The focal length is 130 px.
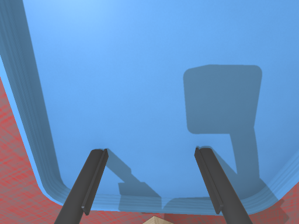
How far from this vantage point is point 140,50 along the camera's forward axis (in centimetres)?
7.4

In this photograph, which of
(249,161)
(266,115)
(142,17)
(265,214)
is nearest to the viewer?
(142,17)

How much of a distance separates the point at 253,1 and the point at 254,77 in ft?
0.14

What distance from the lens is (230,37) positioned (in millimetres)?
73

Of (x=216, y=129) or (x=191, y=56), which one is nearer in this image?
(x=191, y=56)

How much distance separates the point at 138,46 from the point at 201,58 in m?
0.04

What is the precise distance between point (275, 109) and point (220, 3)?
83 mm

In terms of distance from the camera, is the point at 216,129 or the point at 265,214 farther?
the point at 265,214

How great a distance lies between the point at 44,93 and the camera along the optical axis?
83mm

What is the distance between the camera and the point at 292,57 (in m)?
0.08

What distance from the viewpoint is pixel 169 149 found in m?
0.11

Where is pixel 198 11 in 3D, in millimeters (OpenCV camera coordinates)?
(25, -51, 67)

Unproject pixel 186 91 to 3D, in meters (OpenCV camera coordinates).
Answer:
(0.024, -0.013, 0.087)

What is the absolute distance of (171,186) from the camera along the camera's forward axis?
0.13m

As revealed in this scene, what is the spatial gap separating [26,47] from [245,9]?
118mm

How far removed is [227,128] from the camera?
0.10 m

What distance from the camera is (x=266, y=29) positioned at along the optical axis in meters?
0.07

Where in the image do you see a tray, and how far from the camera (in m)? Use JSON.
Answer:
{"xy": [156, 97], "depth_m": 0.088}
